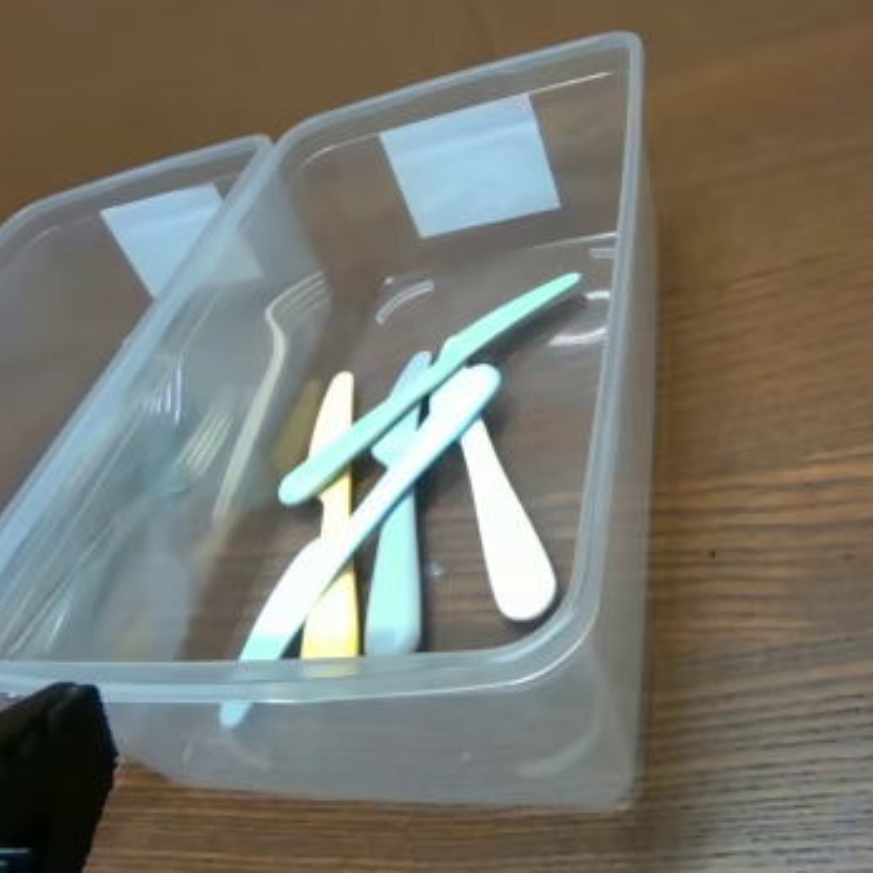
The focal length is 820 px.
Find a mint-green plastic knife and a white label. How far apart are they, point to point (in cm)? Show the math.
Mint-green plastic knife: at (319, 470), depth ≈ 35.7 cm
White label: at (470, 159), depth ≈ 41.7 cm
Difference across the image ≈ 16.8 cm
Depth difference = 41.7 - 35.7 = 6.0 cm
Total distance = sqrt(difference across the image^2 + depth difference^2) = sqrt(16.8^2 + 6.0^2) = 17.8 cm
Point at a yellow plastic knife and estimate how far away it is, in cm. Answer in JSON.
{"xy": [334, 618], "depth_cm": 29.6}
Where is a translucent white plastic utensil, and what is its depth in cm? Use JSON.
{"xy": [470, 392], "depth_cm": 34.8}
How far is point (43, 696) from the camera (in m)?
0.085
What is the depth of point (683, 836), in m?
0.215
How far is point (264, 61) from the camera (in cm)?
58.7
